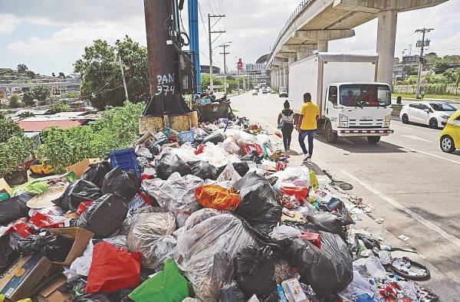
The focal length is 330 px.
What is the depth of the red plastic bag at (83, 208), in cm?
387.3
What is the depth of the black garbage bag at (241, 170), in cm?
528.1
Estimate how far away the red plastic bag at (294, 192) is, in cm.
488.3
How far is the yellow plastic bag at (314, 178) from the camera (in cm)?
583.2
